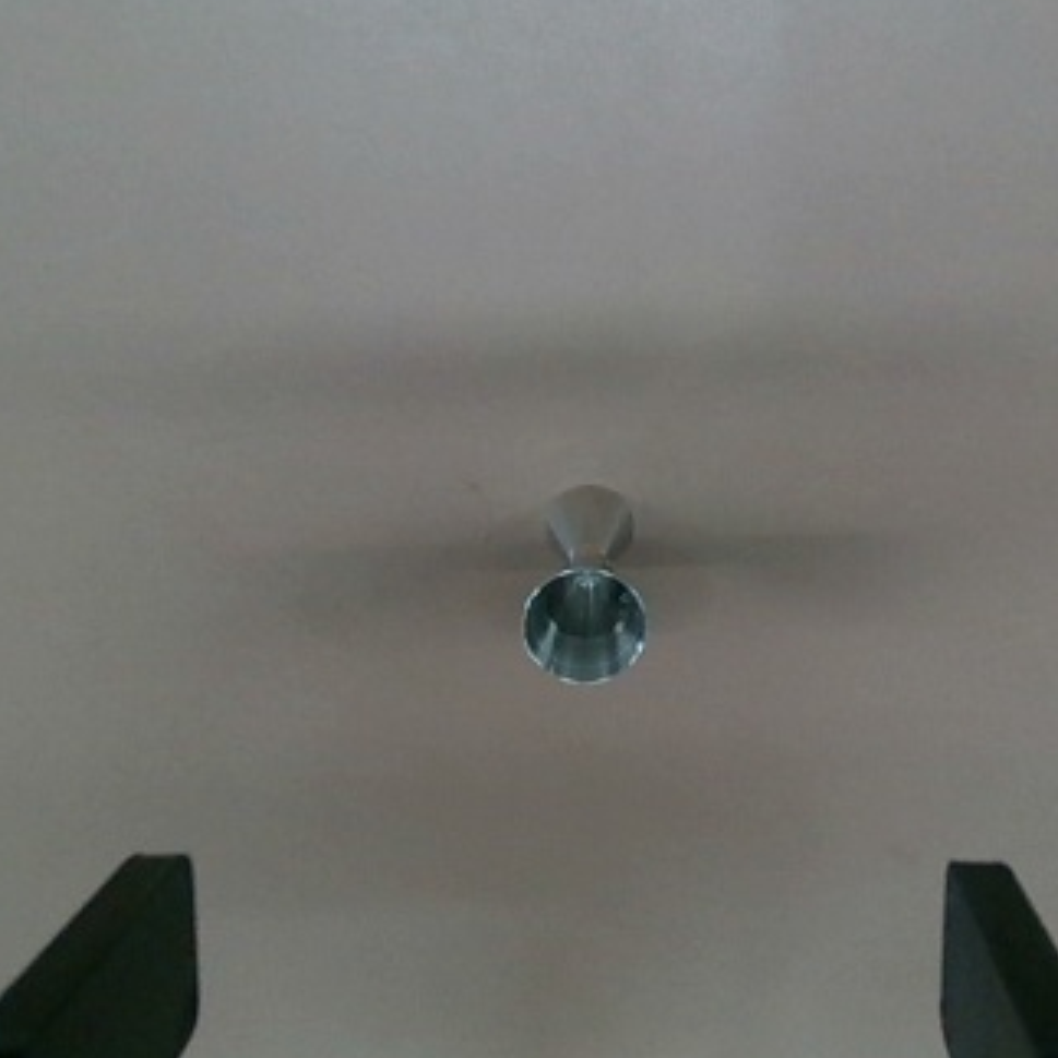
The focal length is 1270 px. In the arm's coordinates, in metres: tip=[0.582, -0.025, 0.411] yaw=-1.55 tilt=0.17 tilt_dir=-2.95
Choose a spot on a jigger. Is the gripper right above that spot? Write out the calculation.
Jigger: pixel (584, 617)
Going straight down, the gripper lands at: (603, 304)
Offset right in the image ≈ -0.010 m
Offset up in the image ≈ -0.105 m
Image right, in the arm's axes = (cos(yaw), sin(yaw)) = (cos(-1.55), sin(-1.55)) = (0.021, -1.000)
Image up, in the arm's axes = (-sin(yaw), cos(yaw)) = (1.000, 0.021)
Move = offset right × image right + offset up × image up = -0.010 × (0.021, -1.000) + (-0.105) × (1.000, 0.021) = (-0.105, 0.008) m
Goal = tip + move = (0.582, -0.025) + (-0.105, 0.008) = (0.477, -0.017) m
Distance to move = √((-0.105)² + 0.008²) = 0.105 m
Lined up (within 0.02 m)? 0.105 ≥ 0.02, so no
